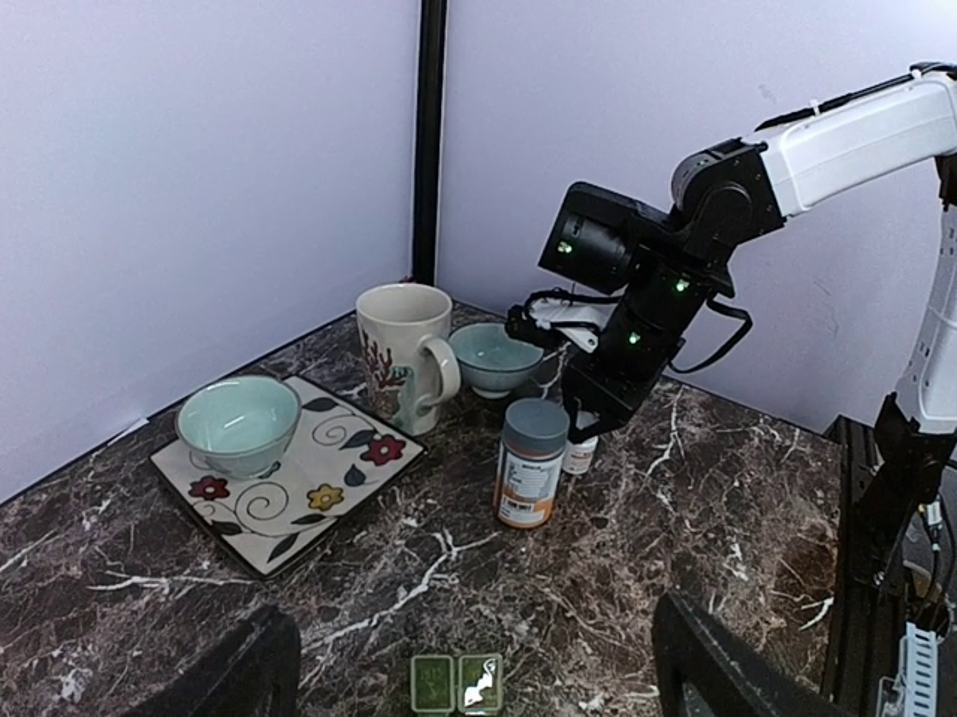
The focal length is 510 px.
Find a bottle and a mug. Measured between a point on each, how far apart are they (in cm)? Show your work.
Bottle: pixel (536, 421), depth ≈ 39.0 cm
Mug: pixel (394, 374), depth ≈ 48.2 cm
Gap across the image ≈ 12.6 cm
Depth gap = 48.2 - 39.0 = 9.2 cm
Straight-line distance = √(gap across the image² + depth gap²) = √(12.6² + 9.2²) = 15.6 cm
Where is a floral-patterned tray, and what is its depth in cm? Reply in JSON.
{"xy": [344, 454], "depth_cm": 48.6}
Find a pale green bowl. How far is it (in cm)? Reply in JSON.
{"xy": [237, 424], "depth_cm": 46.2}
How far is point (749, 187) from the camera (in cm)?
28.1
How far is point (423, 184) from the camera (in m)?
0.827
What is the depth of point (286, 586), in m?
0.362
